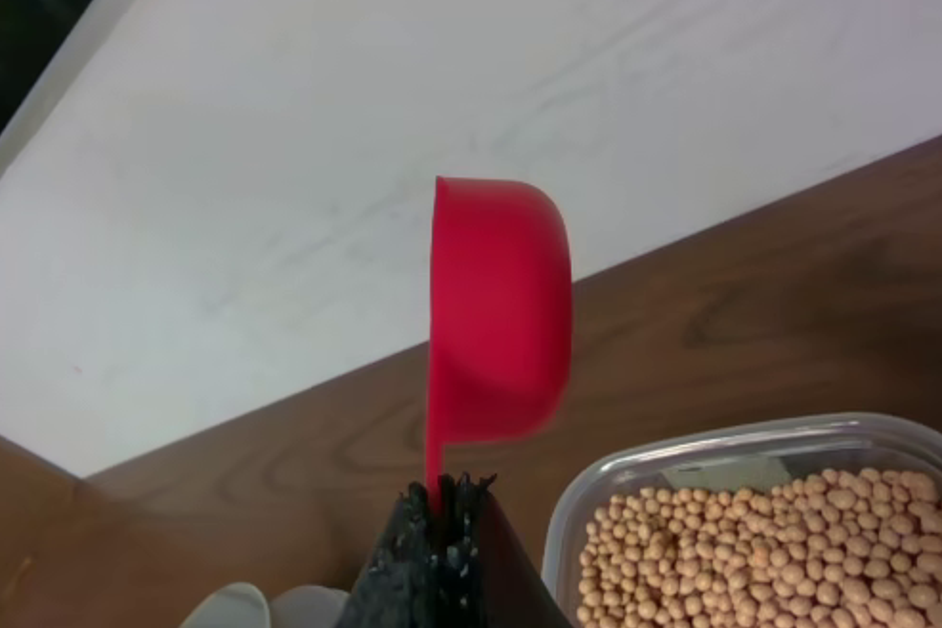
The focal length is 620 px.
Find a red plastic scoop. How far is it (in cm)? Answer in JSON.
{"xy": [499, 252], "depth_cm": 9.7}
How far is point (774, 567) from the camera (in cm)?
23.0
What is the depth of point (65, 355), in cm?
76.7
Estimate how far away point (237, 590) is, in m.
0.391
